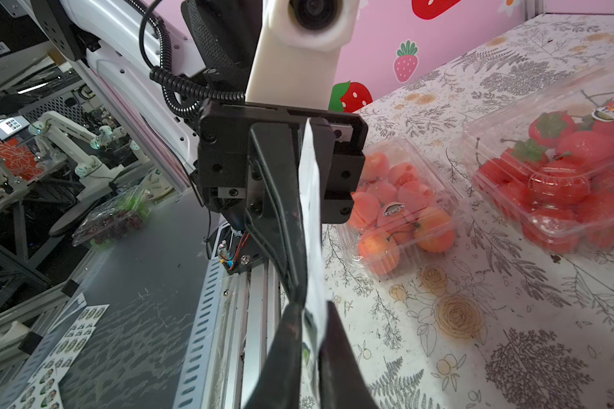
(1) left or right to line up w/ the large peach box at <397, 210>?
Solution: Right, judging by the image.
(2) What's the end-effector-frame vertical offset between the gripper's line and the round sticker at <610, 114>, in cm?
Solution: That's 2.2 cm up, gripper frame.
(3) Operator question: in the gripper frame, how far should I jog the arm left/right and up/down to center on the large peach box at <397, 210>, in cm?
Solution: It's 9.9 cm right and 8.8 cm down.
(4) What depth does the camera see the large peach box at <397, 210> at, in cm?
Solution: It's roughly 30.3 cm from the lens.
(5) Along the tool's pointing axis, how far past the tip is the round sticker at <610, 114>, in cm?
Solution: Estimated 17.1 cm.
